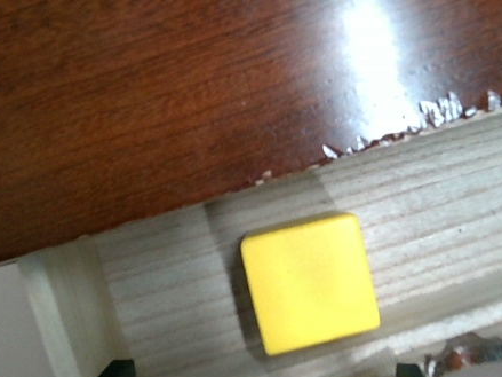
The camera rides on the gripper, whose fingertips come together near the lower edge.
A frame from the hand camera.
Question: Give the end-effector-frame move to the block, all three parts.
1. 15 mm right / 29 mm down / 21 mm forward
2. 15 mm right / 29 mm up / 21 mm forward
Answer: 2.

